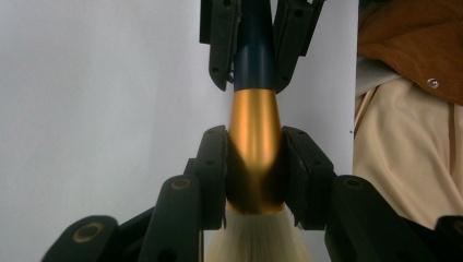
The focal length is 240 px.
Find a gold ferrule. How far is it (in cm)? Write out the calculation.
Position in the image: (256, 182)
Edges: (255, 88), (255, 213)
Apparent span = 213 - 88 = 125 px
Actual span ≈ 3.9 cm
Distance from the camera = focal length · actual span / apparent span = 240 · 3.9 / 125 = 7.5 cm
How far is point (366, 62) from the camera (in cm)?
25.3
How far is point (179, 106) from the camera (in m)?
0.155
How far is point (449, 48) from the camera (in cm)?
24.5
